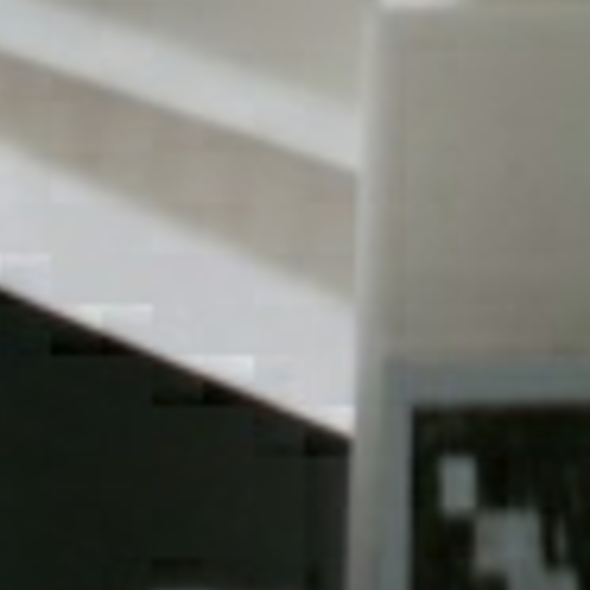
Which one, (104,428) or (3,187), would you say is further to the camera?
(104,428)

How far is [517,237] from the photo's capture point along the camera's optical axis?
2.85 inches

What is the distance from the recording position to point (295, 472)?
0.23 metres

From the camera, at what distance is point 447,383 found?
71 millimetres

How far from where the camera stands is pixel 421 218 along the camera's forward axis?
7.4 cm

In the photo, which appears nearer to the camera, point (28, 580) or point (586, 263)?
point (586, 263)

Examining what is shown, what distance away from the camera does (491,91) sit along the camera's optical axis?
0.07 meters

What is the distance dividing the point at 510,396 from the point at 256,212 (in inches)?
2.89

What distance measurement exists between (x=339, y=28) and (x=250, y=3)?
11 millimetres

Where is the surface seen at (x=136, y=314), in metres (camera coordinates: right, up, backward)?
(-0.022, -0.001, -0.149)

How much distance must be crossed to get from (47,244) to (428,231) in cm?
8.3

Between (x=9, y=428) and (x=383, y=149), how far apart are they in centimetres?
17.6

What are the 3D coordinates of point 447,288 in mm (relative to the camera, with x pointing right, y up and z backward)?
(11, 0, -73)

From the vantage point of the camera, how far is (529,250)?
7.2 centimetres

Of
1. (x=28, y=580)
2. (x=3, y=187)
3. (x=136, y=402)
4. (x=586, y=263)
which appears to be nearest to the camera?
(x=586, y=263)

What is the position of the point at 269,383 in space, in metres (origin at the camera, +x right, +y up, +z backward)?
(-0.004, -0.007, -0.152)

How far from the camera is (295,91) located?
0.12m

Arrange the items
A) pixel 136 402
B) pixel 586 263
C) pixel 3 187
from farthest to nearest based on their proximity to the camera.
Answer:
1. pixel 136 402
2. pixel 3 187
3. pixel 586 263

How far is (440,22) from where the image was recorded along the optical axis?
0.250 ft

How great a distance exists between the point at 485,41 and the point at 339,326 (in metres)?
0.07

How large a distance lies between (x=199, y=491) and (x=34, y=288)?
0.09 metres

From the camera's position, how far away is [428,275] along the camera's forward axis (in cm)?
7.3
